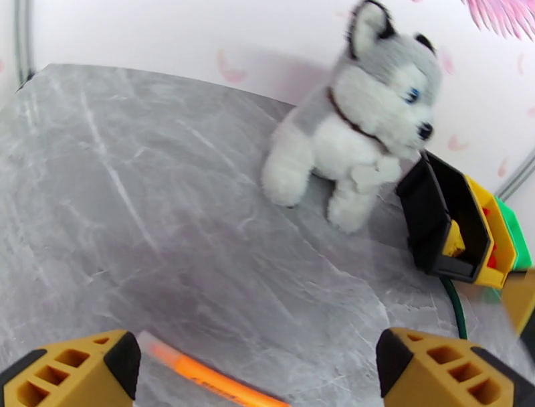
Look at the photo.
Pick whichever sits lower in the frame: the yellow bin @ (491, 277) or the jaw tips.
The jaw tips
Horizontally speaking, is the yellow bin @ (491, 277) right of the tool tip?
Yes
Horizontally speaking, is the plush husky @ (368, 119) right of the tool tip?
Yes
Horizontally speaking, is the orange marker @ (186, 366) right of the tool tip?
No
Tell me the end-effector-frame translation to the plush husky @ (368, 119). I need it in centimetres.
Right: 8.7 cm, up: 5.4 cm and forward: 16.1 cm
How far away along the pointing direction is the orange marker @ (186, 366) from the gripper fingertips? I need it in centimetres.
4.5 cm
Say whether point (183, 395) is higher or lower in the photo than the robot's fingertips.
Lower
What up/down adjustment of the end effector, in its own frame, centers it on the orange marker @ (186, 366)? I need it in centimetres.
Down: 9.5 cm
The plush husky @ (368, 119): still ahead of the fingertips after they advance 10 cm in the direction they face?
Yes
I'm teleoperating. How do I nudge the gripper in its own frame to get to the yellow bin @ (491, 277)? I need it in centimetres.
Right: 36.5 cm, down: 15.4 cm and forward: 16.7 cm
